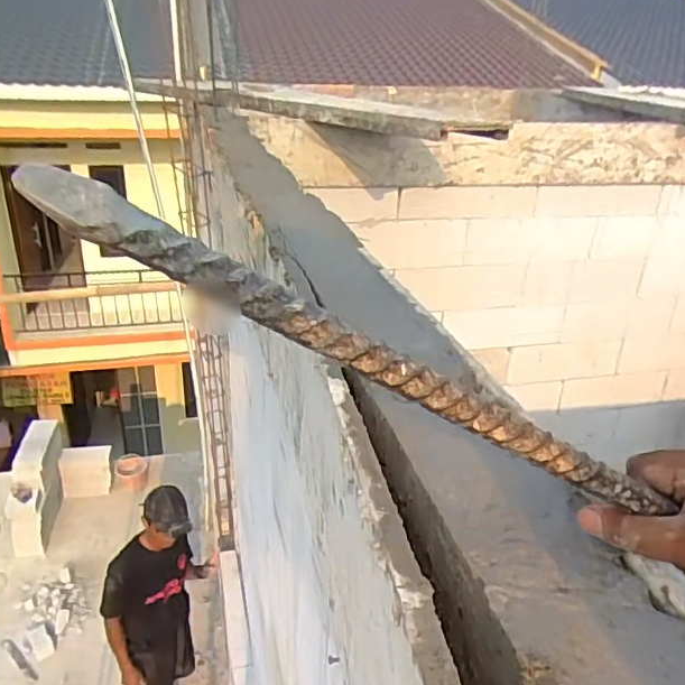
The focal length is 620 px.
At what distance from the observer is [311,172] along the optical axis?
2.513m

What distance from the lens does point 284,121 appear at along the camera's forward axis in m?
2.536

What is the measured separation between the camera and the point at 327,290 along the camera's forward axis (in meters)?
0.684

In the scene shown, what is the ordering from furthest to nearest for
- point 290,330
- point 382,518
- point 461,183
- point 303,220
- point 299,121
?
point 461,183 → point 299,121 → point 303,220 → point 382,518 → point 290,330

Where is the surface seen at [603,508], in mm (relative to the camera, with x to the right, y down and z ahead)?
(140, 89, 334)

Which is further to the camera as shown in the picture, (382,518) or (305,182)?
(305,182)

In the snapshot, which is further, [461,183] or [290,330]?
[461,183]

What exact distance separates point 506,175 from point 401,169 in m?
0.501

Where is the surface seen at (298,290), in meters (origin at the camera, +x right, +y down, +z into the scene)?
(-0.050, -0.059, 0.714)

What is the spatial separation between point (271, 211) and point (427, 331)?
0.556 m

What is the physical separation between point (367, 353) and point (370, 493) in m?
0.139

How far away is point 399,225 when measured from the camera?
282.1cm

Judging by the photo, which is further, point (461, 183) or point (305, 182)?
point (461, 183)

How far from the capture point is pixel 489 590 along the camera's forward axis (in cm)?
31.0

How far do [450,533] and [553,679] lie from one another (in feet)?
0.322

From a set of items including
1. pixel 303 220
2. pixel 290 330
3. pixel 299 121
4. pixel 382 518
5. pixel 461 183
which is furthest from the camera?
pixel 461 183

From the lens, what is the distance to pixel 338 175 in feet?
8.381

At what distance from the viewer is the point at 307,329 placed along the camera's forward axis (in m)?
0.254

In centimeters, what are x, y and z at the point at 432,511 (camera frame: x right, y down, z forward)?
(5.3, 10.0, 36.8)

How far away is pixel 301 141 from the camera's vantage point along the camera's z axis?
2.469 meters

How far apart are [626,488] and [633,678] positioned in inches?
3.50

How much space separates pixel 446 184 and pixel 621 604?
2.624m

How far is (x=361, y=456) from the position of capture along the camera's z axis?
0.407m
